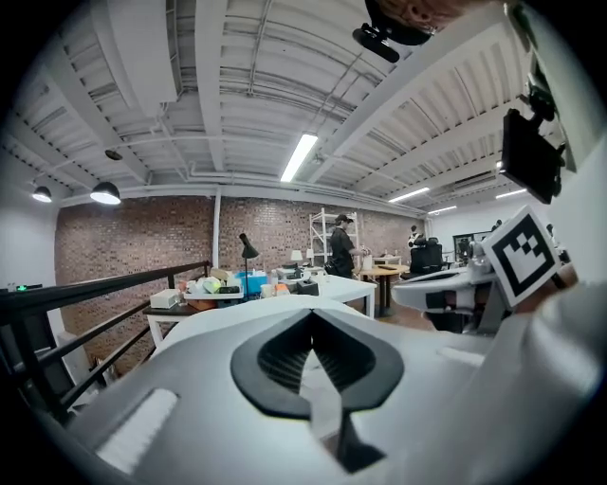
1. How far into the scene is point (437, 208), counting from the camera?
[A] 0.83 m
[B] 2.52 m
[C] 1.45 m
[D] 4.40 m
D
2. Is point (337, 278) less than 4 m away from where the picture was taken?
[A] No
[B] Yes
B
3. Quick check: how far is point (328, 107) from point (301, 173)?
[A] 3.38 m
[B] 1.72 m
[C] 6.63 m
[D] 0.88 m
B
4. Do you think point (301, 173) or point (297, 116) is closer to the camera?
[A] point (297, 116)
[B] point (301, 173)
A
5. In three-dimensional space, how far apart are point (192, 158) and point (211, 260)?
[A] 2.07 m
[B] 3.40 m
A
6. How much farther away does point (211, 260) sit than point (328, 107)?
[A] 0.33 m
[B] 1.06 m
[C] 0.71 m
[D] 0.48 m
B
